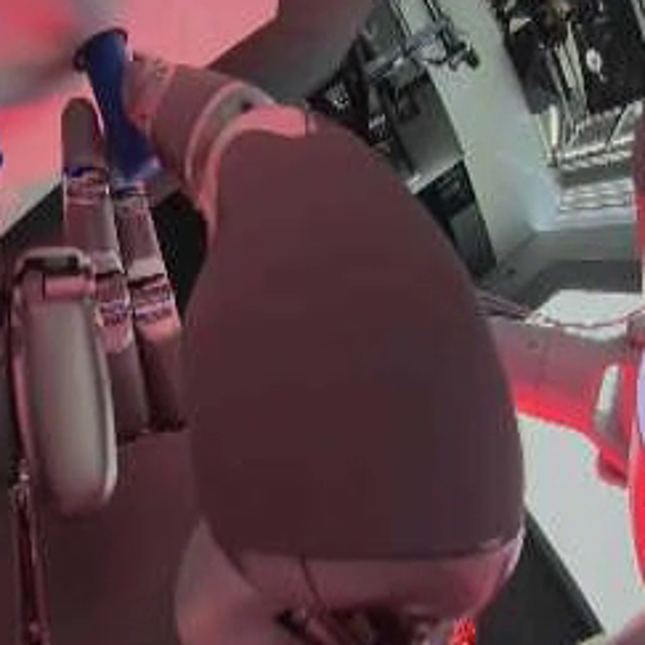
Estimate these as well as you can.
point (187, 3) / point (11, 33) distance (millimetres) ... 78
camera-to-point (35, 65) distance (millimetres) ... 73
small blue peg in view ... Y
